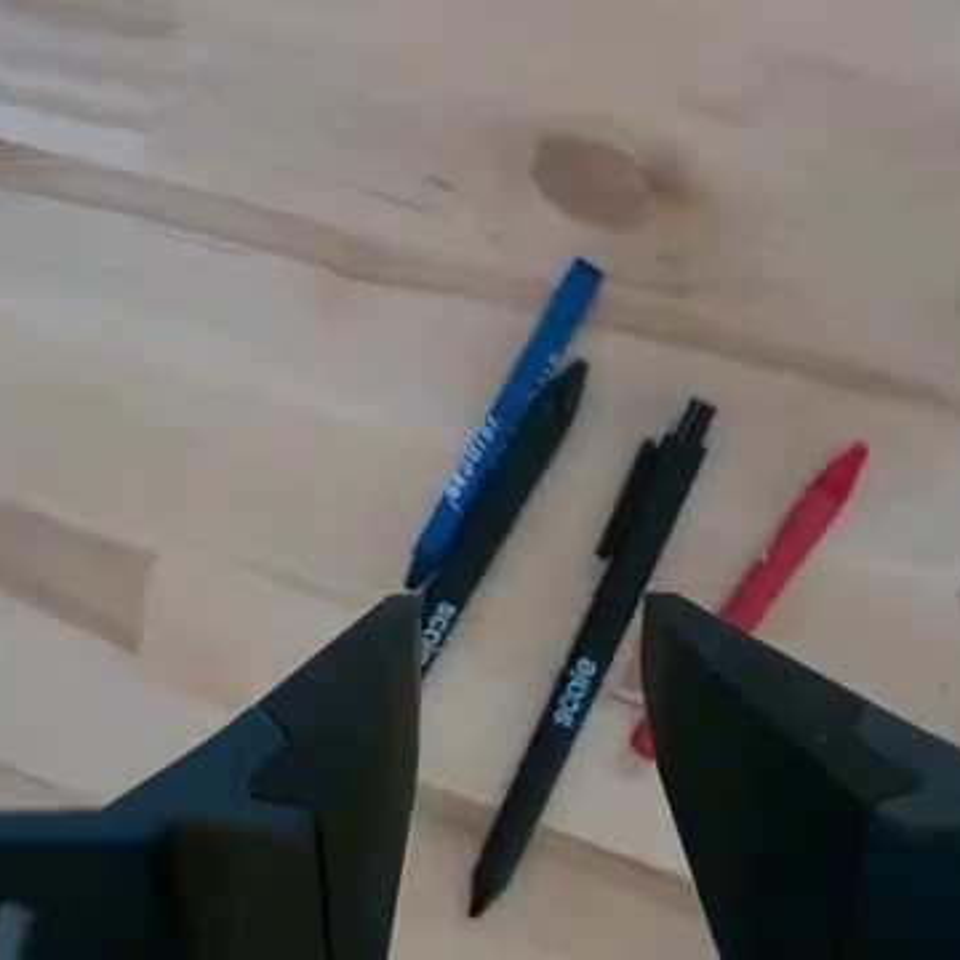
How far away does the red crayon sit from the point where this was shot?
Roughly 18.8 cm.
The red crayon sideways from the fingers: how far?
6.9 cm right, roughly.
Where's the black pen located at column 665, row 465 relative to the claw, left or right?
The black pen located at column 665, row 465? right.
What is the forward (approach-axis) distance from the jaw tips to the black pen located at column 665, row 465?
Around 8.8 cm forward.
